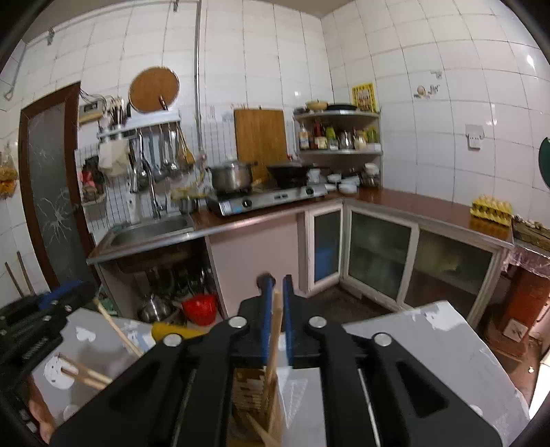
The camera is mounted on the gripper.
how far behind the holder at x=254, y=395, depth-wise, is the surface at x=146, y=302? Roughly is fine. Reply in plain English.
About 0.87 meters further away.
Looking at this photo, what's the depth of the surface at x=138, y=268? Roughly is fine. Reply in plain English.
Estimated at 0.88 meters.
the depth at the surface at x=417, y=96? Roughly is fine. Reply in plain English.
The depth is 1.10 meters.
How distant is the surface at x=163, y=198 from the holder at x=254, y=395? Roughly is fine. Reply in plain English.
I'd say 1.37 meters.
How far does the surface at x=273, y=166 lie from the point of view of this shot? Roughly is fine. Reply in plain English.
1.33 meters, roughly.
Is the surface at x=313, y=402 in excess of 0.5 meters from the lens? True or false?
False
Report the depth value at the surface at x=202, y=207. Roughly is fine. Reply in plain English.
Estimated at 1.37 meters.
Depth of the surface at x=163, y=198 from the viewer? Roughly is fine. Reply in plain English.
I'd say 1.27 meters.
